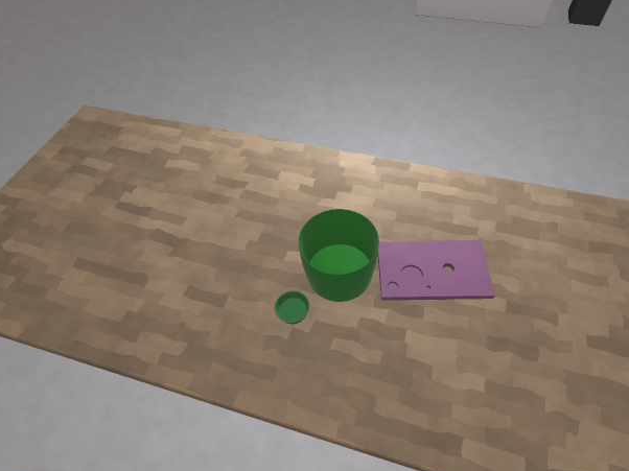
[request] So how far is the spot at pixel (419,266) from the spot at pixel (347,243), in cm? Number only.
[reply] 13.6
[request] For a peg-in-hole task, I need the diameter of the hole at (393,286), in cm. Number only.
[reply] 1.8
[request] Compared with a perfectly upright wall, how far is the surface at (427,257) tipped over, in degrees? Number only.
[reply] 90
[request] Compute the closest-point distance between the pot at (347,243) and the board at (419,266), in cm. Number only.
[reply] 1.2
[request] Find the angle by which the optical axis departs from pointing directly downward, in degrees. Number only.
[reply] 36
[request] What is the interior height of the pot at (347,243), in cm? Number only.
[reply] 9.4
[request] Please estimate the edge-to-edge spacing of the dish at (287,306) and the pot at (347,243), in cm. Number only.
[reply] 1.9
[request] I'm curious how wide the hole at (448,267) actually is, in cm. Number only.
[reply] 2.0
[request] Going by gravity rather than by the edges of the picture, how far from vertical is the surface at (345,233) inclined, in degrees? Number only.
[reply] 5
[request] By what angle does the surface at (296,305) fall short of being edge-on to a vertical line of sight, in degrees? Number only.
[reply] 89
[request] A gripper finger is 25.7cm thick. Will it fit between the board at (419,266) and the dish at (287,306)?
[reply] Nope.
